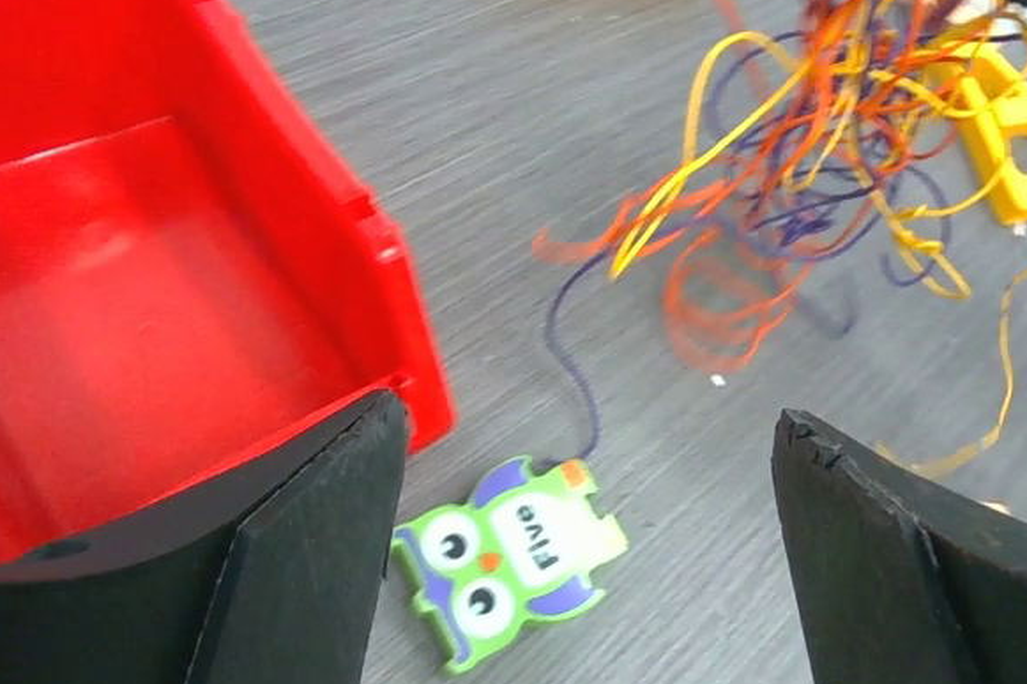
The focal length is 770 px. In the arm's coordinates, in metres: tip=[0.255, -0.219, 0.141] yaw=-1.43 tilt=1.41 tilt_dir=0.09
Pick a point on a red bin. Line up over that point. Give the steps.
Red bin: at (136, 296)
Where the gripper would land: (490, 556)
Error right in the picture ≈ -0.126 m
Error up in the picture ≈ 0.081 m
Picture right, in the arm's axes = (cos(yaw), sin(yaw)) = (cos(-1.43), sin(-1.43)) = (0.140, -0.990)
Picture up, in the arm's axes = (-sin(yaw), cos(yaw)) = (0.990, 0.140)
Move = error right × picture right + error up × picture up = -0.126 × (0.140, -0.990) + 0.081 × (0.990, 0.140) = (0.063, 0.136) m
New position = tip + move = (0.255, -0.219) + (0.063, 0.136) = (0.318, -0.083) m
Distance to move = √(0.063² + 0.136²) = 0.150 m
Lined up before the move (within 0.02 m)? 0.150 ≥ 0.02, so no
